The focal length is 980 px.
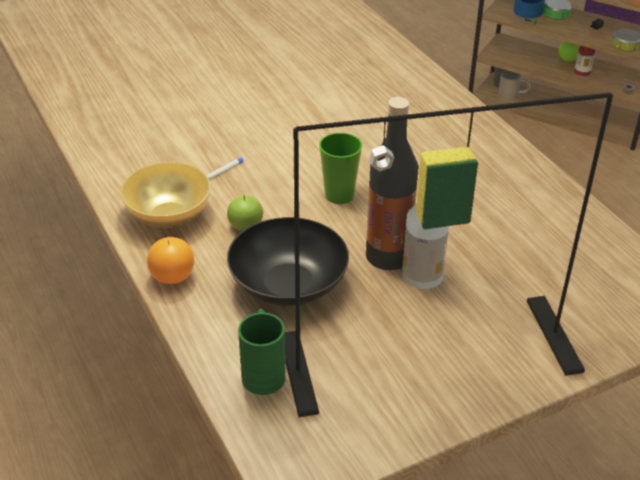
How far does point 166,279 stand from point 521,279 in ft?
1.886

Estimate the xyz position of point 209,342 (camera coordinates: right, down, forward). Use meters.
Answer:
(-0.168, 0.156, 1.491)

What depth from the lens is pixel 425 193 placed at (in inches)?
48.24

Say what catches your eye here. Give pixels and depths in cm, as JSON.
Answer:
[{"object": "nut", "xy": [378, 154], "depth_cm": 119.3}, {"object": "cup", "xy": [340, 165], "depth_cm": 168.2}]

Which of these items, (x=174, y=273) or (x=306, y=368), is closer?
(x=306, y=368)

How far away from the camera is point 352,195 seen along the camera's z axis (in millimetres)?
1751

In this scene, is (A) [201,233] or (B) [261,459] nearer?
(B) [261,459]

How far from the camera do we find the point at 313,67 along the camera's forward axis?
2.108m

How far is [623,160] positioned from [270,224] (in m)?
1.750

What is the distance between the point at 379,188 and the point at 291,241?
0.203m

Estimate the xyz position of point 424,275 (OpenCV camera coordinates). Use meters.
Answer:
(0.167, 0.057, 1.564)

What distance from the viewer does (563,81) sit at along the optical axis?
308.0cm

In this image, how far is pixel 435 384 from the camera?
1.431 meters

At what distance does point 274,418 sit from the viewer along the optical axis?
1.381m

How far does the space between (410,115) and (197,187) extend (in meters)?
0.647

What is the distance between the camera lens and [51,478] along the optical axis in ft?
6.972

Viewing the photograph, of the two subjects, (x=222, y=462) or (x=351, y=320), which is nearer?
(x=351, y=320)

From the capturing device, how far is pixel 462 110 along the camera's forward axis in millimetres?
1189
